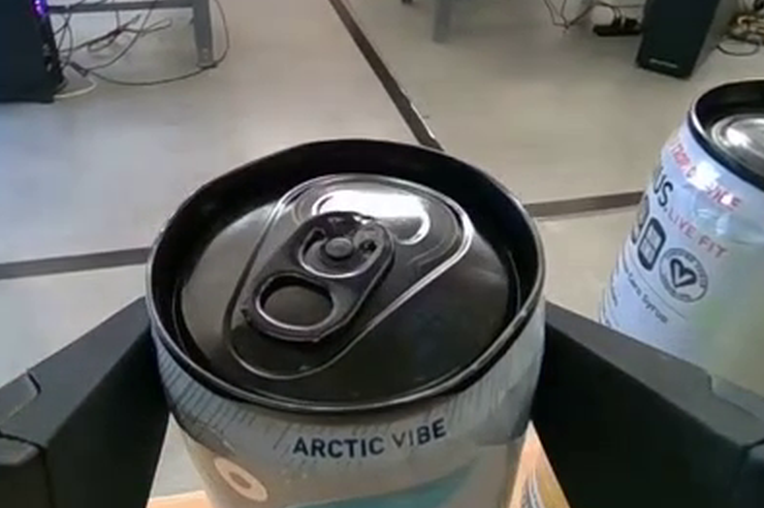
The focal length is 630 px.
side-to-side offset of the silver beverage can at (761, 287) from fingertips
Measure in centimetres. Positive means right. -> +7.2
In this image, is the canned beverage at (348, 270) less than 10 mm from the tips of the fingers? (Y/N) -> N
